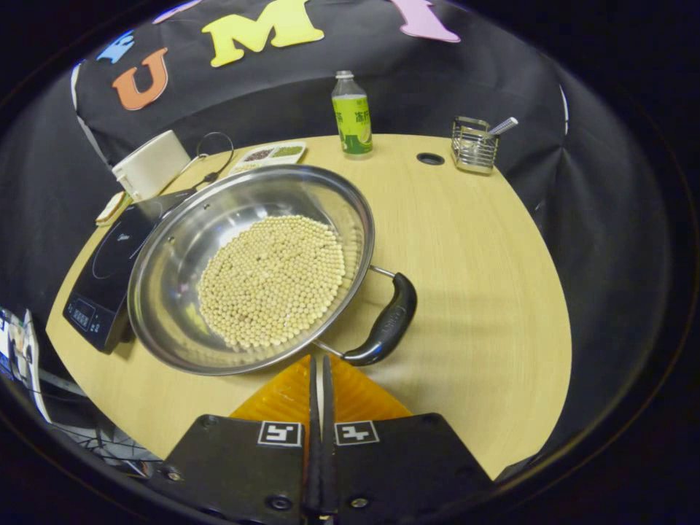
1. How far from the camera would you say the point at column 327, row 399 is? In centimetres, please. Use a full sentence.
The estimated depth of the point at column 327, row 399 from the camera is 9.0 cm.
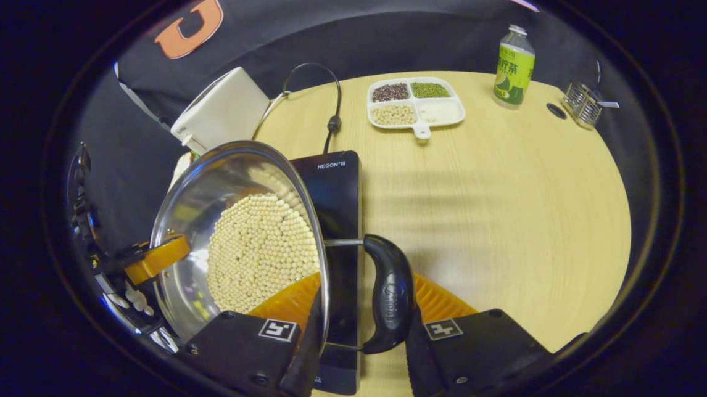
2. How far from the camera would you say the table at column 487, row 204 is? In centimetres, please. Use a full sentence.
The estimated depth of the table at column 487, row 204 from the camera is 20.2 cm.
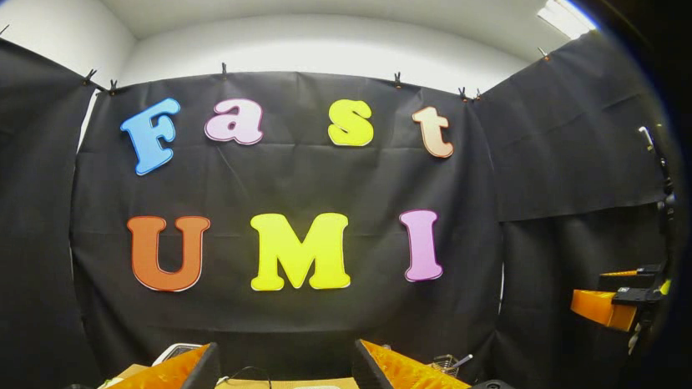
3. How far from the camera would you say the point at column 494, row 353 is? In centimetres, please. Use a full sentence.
The estimated depth of the point at column 494, row 353 from the camera is 85.5 cm.
